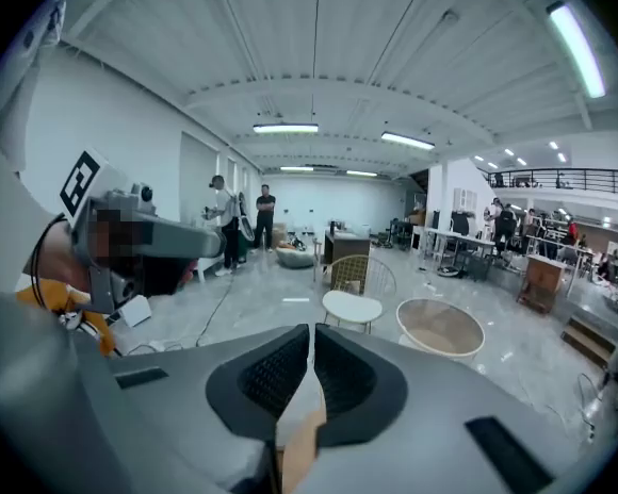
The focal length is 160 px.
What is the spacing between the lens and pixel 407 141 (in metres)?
2.446

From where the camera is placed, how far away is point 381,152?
3772mm

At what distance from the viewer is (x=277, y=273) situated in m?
2.691

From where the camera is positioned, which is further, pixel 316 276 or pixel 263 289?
pixel 316 276

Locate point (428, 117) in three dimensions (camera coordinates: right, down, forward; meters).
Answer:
(2.079, -2.254, 1.886)

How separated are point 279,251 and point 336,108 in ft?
9.074

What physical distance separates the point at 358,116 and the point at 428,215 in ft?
11.688

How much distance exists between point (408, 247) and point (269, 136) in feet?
16.822

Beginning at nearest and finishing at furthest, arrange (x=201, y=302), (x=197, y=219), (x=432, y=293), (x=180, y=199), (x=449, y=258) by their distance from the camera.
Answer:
1. (x=201, y=302)
2. (x=432, y=293)
3. (x=180, y=199)
4. (x=197, y=219)
5. (x=449, y=258)

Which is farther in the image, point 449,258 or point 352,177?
point 352,177

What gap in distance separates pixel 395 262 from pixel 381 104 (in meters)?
3.123

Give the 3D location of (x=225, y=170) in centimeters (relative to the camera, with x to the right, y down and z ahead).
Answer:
(-206.8, -186.4, 344.9)

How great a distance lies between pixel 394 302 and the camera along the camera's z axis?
5.967 ft

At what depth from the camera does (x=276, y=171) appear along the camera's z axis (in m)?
5.153

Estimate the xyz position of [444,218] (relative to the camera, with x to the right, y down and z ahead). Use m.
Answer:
(3.579, -0.731, 3.394)

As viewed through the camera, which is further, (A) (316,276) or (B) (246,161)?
(B) (246,161)

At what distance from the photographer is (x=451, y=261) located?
303.2 centimetres

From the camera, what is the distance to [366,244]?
6.107 ft

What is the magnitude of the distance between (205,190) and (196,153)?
2.508 ft

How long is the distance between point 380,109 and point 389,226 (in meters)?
3.999

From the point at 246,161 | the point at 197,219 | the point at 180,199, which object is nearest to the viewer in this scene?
the point at 180,199

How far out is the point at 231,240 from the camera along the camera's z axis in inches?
103.00

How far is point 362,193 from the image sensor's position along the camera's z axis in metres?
5.105
